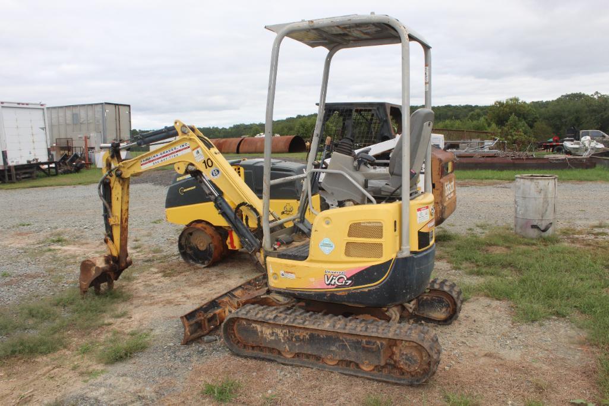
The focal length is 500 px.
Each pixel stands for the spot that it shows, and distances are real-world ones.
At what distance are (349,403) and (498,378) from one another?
1298mm

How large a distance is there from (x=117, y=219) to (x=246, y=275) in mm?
2004

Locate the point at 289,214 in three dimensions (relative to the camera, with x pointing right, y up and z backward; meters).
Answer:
(-0.23, -0.17, -7.70)

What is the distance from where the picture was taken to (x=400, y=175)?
4.30 m

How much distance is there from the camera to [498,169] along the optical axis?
20.3m

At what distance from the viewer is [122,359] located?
4.64m

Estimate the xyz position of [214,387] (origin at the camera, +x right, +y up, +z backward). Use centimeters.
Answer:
(-72, -147, -400)

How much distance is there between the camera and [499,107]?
213 feet

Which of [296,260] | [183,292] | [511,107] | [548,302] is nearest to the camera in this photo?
[296,260]

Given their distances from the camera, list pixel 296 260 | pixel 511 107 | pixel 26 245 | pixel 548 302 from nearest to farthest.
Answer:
pixel 296 260 < pixel 548 302 < pixel 26 245 < pixel 511 107

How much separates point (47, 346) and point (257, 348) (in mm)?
2102

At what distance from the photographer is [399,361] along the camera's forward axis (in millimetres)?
3988

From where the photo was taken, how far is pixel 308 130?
14352mm

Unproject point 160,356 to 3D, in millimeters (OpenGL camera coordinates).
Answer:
(-1352, -1442, -4703)

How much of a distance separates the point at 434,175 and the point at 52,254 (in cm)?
671

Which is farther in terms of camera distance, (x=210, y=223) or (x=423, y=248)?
(x=210, y=223)

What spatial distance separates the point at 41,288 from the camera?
22.6ft

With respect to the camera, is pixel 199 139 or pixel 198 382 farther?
pixel 199 139

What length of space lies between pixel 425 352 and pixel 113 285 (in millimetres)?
4446

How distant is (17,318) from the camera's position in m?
5.68

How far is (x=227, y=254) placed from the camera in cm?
805

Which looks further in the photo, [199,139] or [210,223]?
[210,223]

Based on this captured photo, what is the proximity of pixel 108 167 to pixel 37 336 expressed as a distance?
84.4 inches
